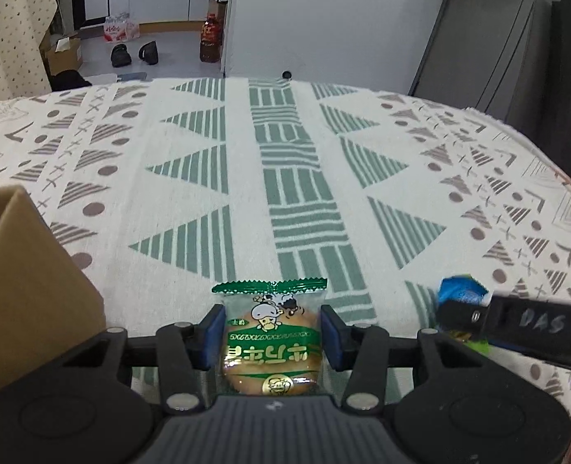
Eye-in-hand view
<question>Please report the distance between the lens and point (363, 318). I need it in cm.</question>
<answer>18.3 centimeters.</answer>
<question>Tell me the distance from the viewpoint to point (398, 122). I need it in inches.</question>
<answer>14.3 inches.</answer>
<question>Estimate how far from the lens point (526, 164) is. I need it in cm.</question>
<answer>36.0 centimeters.</answer>
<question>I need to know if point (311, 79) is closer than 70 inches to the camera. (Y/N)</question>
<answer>Y.</answer>
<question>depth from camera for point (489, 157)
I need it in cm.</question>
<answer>35.3 centimeters.</answer>
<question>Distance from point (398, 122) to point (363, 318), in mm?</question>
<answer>283 millimeters.</answer>
